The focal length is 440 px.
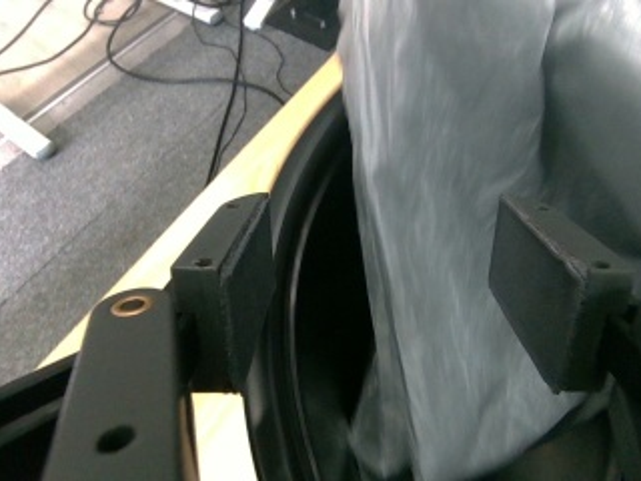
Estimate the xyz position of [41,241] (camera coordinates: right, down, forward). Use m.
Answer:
(-0.770, 0.003, 1.263)

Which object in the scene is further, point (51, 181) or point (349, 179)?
point (51, 181)

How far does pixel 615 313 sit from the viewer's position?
72mm

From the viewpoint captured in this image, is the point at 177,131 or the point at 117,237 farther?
the point at 177,131

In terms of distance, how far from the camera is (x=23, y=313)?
115.9 cm

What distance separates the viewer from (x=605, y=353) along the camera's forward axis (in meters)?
0.075

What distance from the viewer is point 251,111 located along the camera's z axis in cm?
141.4

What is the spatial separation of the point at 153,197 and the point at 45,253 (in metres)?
0.317

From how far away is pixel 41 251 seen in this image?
1.247m

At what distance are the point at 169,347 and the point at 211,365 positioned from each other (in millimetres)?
16

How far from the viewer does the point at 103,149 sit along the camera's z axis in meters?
1.410

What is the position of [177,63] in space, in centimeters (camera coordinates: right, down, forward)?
(-50.1, -62.7, 157.1)

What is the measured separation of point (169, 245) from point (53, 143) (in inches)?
48.59

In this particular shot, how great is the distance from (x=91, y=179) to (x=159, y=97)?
362 mm

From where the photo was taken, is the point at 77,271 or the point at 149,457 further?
the point at 77,271

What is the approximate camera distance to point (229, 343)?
0.078 metres

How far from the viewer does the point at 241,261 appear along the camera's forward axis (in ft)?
0.272

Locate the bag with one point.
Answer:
(493, 129)
